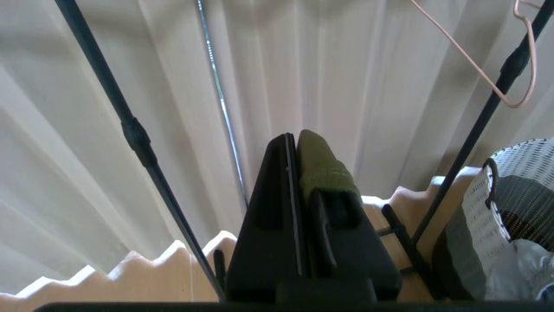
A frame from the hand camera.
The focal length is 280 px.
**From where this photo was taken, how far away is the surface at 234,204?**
Approx. 102.8 cm

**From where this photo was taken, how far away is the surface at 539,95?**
Approx. 104.1 cm

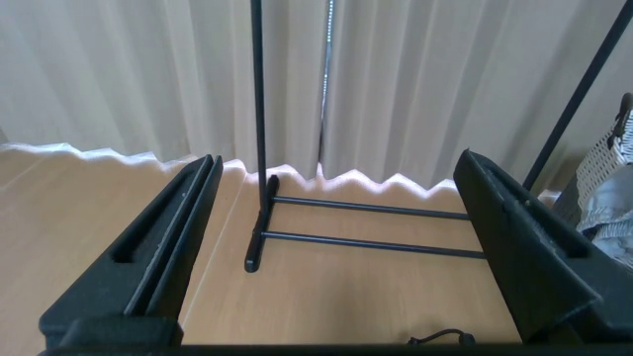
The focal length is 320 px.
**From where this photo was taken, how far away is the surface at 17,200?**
Approx. 111.6 cm

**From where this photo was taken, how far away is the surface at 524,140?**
Approx. 107.0 cm

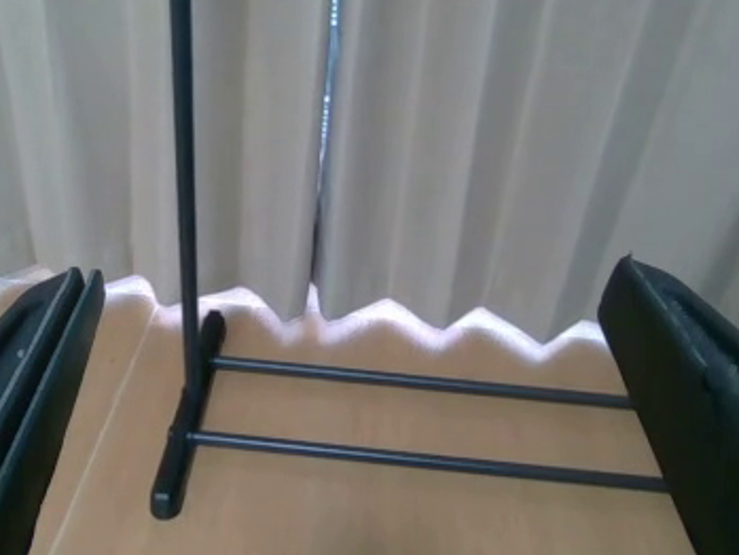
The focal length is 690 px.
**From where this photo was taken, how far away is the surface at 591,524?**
Approx. 95.3 cm

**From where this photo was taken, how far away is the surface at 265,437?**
Approx. 101.9 cm

